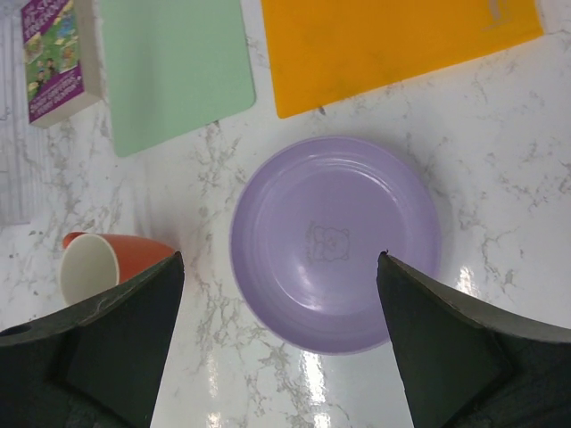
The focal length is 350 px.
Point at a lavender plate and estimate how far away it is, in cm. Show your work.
Location: (334, 201)
Edge pixels: (269, 328), (394, 157)
Apparent size = √((394 − 269)² + (328 − 157)²) = 212 px
Actual size ≈ 19.4 cm
Distance = focal length × actual size / apparent size = 350 × 19.4 / 212 = 32.0 cm
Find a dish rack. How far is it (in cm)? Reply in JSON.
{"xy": [20, 138], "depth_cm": 56.2}
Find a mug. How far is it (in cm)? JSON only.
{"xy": [98, 262], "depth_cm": 37.0}
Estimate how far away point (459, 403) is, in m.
0.080
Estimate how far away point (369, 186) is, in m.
0.329
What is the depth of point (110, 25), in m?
0.494
